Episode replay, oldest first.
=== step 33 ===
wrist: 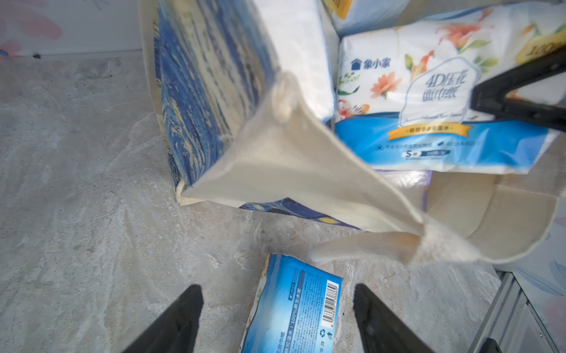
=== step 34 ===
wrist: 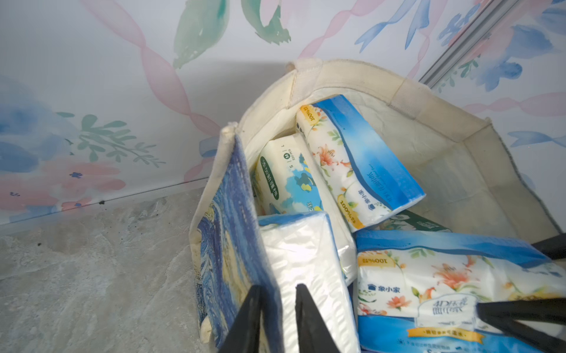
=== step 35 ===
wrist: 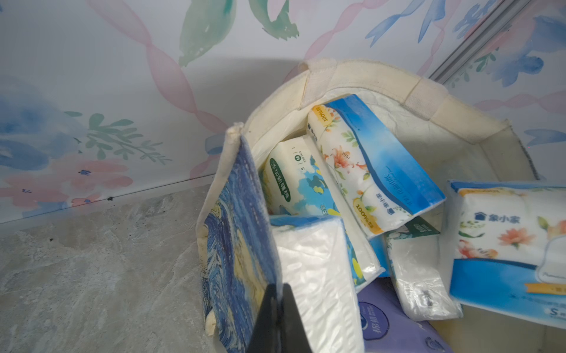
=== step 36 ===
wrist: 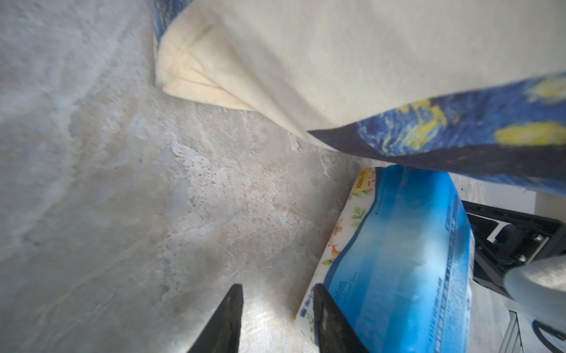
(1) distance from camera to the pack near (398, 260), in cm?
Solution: 10.7 cm
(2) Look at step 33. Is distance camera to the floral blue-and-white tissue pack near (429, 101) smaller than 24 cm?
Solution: Yes
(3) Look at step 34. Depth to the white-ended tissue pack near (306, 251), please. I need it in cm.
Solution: 11.6 cm
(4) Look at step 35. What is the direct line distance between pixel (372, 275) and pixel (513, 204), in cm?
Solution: 11.1 cm
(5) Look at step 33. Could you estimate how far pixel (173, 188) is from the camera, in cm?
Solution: 27.4 cm
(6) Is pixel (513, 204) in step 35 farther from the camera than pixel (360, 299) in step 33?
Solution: Yes
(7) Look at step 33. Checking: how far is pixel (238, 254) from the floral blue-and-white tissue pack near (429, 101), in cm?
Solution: 26.4 cm
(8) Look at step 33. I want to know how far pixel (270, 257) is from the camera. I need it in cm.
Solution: 27.1 cm
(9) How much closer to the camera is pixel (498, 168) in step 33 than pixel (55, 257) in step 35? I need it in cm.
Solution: 14.4 cm
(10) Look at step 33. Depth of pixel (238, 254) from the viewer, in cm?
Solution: 28.3 cm
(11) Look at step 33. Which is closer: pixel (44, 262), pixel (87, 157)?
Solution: Pixel (44, 262)
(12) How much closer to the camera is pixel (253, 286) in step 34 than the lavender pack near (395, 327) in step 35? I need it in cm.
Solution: 10.0 cm
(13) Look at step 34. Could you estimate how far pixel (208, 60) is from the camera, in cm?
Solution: 24.7 cm
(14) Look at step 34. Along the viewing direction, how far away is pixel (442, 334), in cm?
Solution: 15.5 cm
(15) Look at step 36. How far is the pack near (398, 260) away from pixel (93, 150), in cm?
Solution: 15.9 cm
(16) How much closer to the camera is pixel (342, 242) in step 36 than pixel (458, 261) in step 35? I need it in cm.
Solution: 2.3 cm
